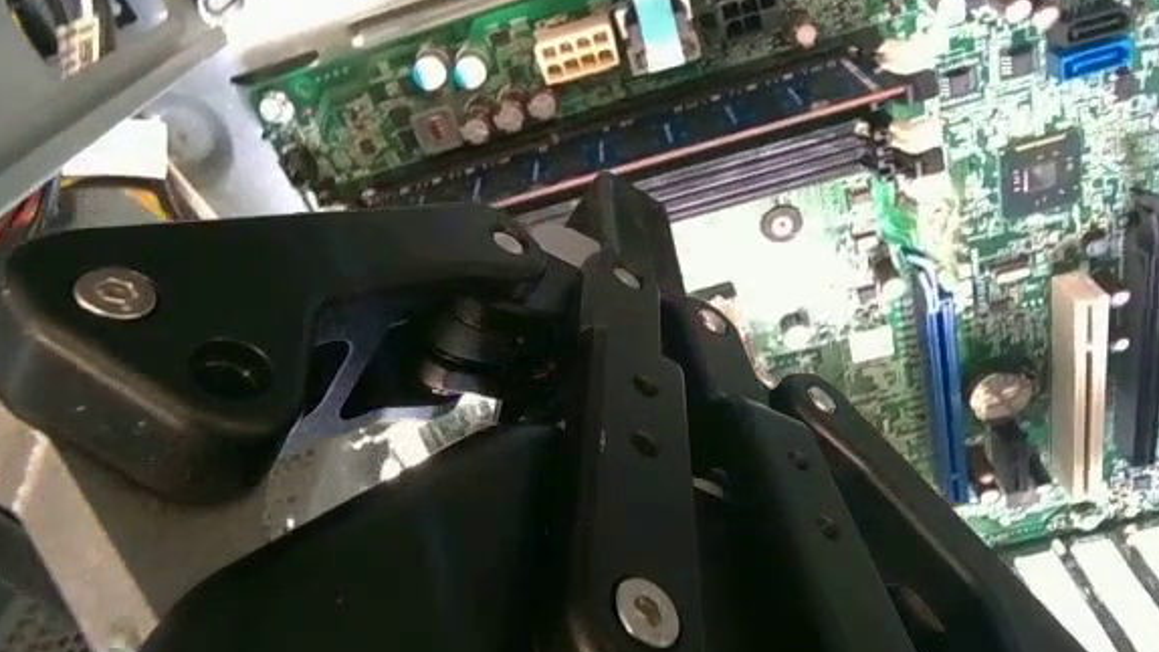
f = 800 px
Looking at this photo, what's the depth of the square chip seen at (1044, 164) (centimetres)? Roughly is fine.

22 cm

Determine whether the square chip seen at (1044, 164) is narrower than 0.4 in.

no

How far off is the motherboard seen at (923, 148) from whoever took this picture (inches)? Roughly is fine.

8 in

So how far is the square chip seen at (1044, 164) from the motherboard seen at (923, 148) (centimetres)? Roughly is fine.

5 cm

